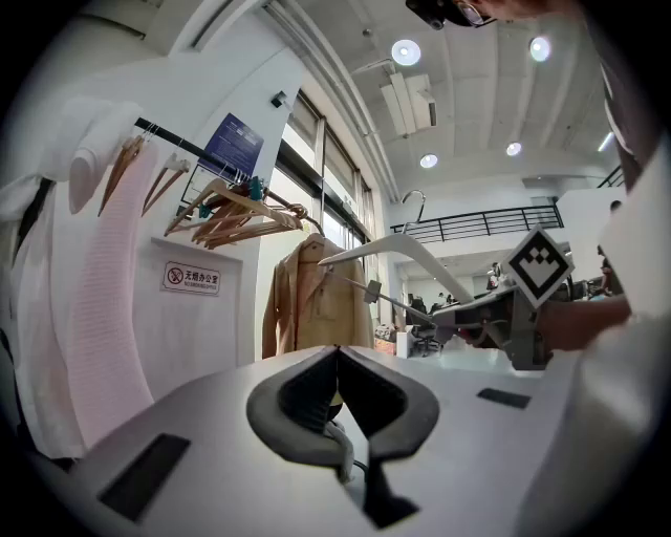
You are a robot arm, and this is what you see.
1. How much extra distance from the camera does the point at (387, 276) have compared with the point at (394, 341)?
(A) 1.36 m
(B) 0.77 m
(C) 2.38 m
(B)
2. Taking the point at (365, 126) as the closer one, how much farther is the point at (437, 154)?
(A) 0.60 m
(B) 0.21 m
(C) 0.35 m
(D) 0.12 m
(A)
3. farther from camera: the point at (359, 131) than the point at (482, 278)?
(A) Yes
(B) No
(B)
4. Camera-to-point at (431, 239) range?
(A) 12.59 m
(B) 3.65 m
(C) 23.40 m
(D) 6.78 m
(B)
